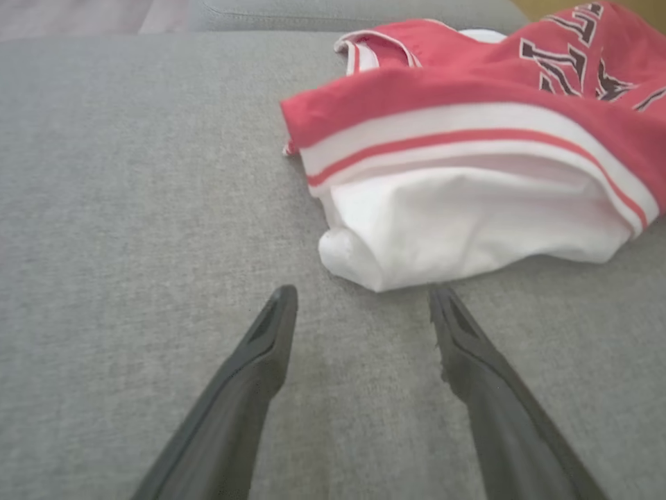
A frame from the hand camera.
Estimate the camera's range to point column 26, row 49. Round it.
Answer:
That's 25 cm.
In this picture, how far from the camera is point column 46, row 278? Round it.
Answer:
12 cm from the camera.
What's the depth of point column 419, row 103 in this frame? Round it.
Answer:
Roughly 11 cm from the viewpoint.
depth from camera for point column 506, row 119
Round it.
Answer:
I'd say 11 cm.
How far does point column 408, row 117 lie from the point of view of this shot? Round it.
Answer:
11 cm or so.
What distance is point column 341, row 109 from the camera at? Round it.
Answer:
Point column 341, row 109 sits about 11 cm away.
